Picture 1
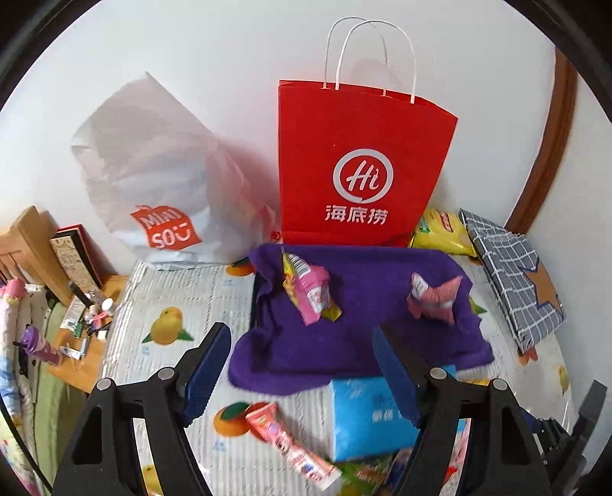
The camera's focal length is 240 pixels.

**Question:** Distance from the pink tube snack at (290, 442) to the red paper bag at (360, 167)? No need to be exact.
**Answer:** 328 mm

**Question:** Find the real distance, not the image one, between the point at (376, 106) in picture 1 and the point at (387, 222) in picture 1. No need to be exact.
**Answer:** 182 mm

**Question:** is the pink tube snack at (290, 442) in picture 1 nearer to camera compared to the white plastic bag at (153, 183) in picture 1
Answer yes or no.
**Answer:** yes

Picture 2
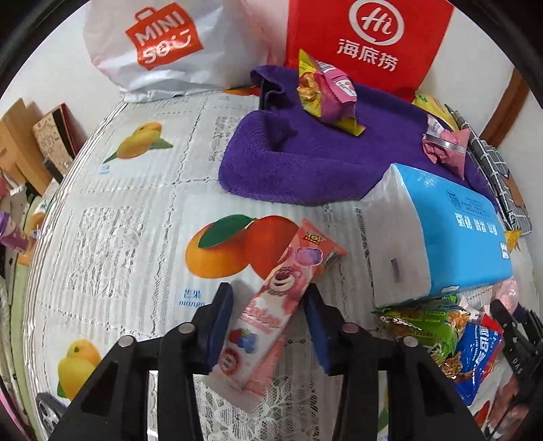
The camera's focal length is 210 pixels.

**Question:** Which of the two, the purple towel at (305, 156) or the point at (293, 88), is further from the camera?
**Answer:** the point at (293, 88)

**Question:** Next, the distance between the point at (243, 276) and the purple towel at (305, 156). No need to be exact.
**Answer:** 88 mm

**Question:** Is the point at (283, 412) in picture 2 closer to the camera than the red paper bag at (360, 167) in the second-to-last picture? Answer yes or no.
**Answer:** yes

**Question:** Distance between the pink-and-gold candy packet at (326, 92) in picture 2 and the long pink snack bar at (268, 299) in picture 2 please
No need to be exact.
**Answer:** 185 mm

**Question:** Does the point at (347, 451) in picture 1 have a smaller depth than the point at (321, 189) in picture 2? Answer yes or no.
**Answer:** no

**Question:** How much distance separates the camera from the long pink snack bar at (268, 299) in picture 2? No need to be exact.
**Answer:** 101 mm

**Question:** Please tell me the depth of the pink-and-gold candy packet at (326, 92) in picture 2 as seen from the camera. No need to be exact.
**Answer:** 157 mm

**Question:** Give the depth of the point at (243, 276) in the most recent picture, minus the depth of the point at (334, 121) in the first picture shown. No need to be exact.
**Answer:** -104 mm

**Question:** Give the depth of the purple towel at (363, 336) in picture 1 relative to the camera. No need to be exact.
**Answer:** 301 mm

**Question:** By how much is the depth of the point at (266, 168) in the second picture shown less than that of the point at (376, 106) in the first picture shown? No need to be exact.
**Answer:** 81 mm

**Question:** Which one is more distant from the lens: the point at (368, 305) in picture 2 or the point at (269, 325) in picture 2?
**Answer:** the point at (368, 305) in picture 2

